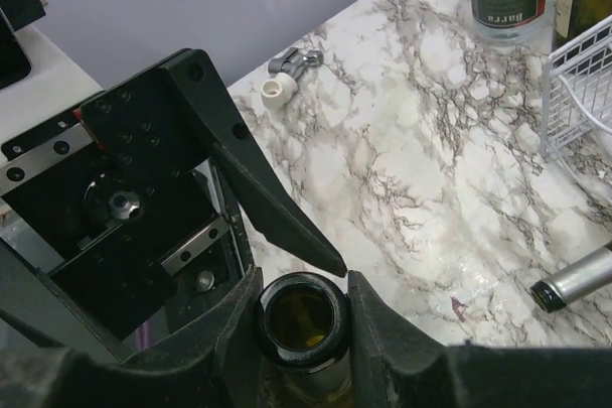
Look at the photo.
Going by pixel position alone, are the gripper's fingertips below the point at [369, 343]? No.
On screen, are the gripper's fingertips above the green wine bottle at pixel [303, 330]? Yes.
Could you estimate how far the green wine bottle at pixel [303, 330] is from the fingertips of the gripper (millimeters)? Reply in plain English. The gap between the jaw tips and the green wine bottle at pixel [303, 330] is about 24 mm.
